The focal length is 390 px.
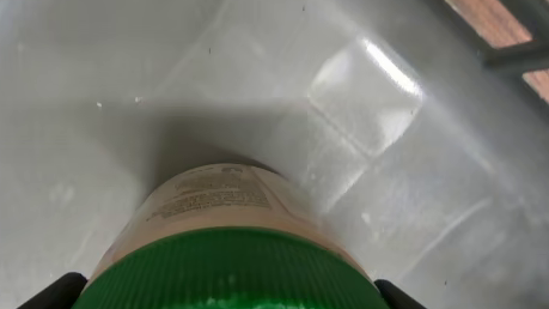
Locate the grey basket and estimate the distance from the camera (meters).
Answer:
(28, 100), 0.116 meters

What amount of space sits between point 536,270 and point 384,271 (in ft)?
0.176

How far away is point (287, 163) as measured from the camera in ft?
0.427

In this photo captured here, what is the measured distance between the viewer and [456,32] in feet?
0.384

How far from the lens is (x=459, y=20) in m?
0.112

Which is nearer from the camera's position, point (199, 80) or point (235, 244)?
point (235, 244)

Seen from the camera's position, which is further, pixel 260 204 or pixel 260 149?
pixel 260 149

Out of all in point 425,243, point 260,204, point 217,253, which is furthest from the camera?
point 425,243

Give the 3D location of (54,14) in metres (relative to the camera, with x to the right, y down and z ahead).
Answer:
(-0.068, -0.043, 0.113)

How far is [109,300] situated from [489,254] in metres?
0.134

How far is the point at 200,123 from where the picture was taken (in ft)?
0.408

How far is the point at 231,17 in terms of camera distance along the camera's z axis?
120 mm

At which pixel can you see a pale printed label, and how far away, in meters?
[220,194], 0.089 meters

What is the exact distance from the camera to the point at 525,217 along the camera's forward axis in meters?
0.143

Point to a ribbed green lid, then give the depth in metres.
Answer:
(231, 302), 0.051 metres

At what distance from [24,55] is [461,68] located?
0.134m

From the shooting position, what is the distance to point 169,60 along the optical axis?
11.9 centimetres

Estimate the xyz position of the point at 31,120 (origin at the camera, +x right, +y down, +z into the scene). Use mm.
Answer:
(-78, -11, 117)

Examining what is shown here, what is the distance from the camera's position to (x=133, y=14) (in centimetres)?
11.6
